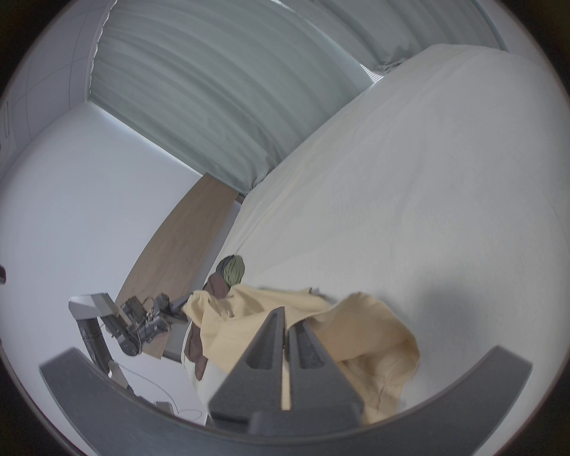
Estimate the camera's range to the surface at (270, 219). Roughly 0.620 meters.
Estimate how far from the lens the surface at (207, 199) is. Roughly 1.257 meters.
The surface at (423, 260) is how far from the camera? Roughly 0.142 meters.
I wonder if the surface at (347, 146) is further away from the camera than the surface at (206, 232). No.
What's the distance to the surface at (337, 97) from the camera position? Roughly 0.775 meters.
the depth at the surface at (322, 282)? Roughly 0.255 meters.
In the actual world, the surface at (206, 232) is how far from the surface at (322, 282)? Roughly 1.120 meters.
Give me the direct distance from the surface at (337, 97) to the surface at (423, 260). Roughly 1.098 meters.
